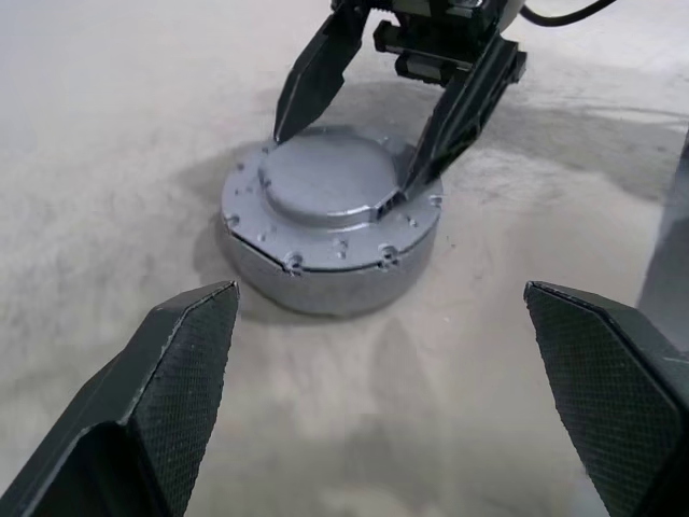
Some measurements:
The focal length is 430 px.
The real width of the round grey motor housing is roughly 8.8cm.
